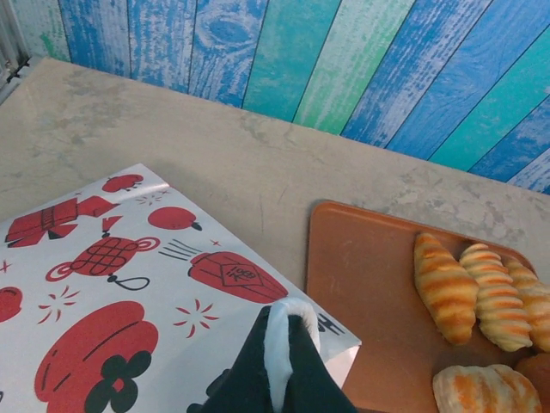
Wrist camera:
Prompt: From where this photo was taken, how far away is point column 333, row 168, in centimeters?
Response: 55.3

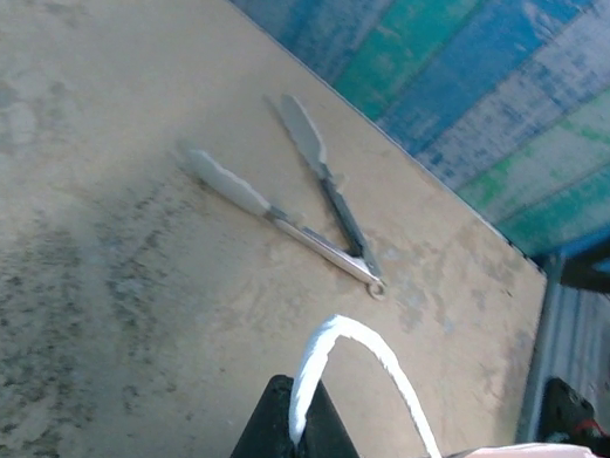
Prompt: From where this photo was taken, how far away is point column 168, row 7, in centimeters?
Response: 53.0

